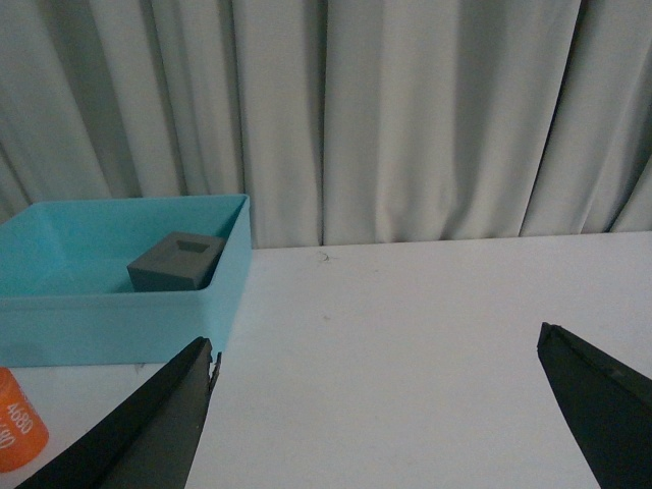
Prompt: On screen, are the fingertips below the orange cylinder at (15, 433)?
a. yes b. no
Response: b

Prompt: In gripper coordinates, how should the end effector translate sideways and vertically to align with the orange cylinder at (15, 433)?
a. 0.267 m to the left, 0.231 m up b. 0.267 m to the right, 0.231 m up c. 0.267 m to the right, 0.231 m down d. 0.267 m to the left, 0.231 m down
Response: d

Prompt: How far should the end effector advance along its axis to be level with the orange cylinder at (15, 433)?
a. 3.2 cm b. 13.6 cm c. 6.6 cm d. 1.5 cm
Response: b

